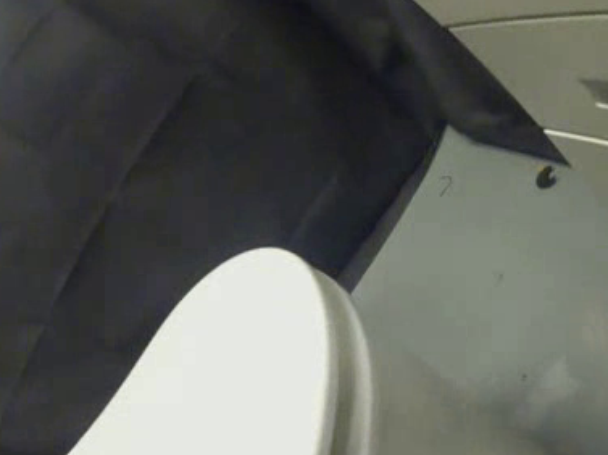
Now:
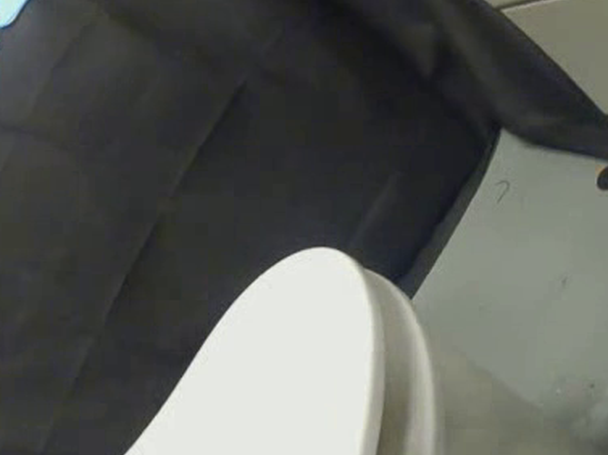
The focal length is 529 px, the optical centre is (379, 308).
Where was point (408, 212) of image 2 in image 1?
[352, 204]
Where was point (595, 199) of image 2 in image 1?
[534, 197]
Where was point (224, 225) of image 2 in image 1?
[171, 215]
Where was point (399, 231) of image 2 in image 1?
[341, 223]
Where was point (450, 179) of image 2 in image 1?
[394, 174]
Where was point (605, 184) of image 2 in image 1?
[544, 183]
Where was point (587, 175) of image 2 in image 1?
[527, 173]
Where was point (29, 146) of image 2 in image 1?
out of view
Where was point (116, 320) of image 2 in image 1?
[64, 309]
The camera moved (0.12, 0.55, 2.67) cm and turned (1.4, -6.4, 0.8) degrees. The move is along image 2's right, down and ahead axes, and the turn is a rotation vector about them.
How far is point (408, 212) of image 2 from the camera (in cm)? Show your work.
In image 1: (352, 204)
Lens distortion: too large to triangulate
Depth ≈ 112.4 cm
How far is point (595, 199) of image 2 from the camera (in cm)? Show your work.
In image 1: (534, 197)
Lens distortion: too large to triangulate
Depth ≈ 69.4 cm
